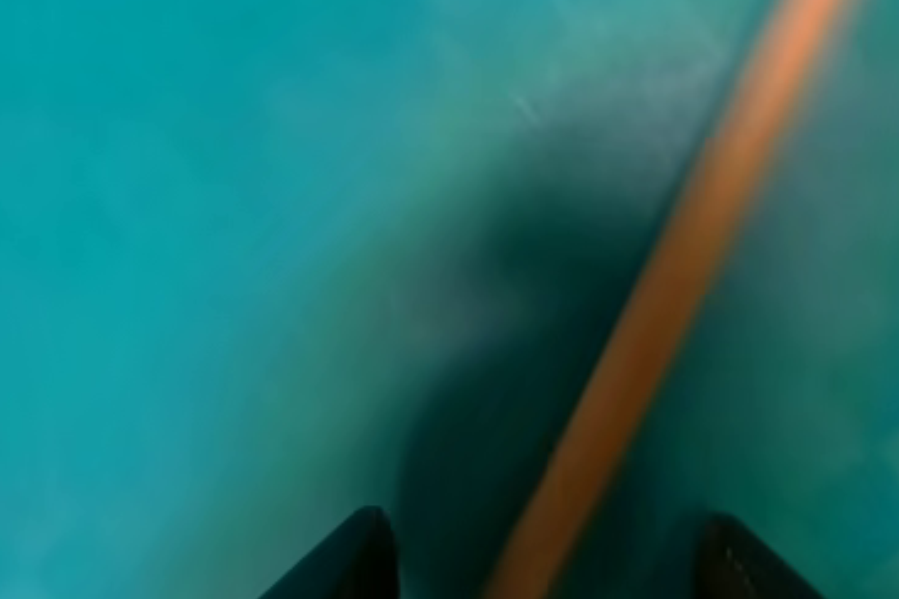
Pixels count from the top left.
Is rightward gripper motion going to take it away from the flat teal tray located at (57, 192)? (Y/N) Y
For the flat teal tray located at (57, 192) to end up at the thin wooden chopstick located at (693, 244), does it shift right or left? right
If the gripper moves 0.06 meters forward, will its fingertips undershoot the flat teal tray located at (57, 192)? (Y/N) N
